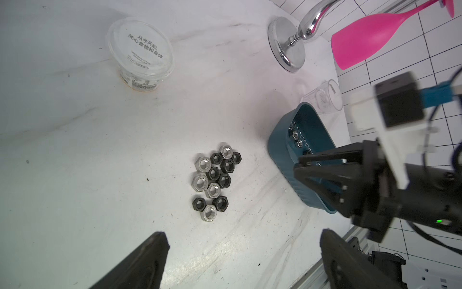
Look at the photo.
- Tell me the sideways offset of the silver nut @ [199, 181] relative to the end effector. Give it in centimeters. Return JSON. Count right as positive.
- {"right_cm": -6}
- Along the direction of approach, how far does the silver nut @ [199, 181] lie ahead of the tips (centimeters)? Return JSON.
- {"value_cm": 15}
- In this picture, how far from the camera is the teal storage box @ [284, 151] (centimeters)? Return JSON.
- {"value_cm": 32}
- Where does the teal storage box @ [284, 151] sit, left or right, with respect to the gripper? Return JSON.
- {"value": "right"}
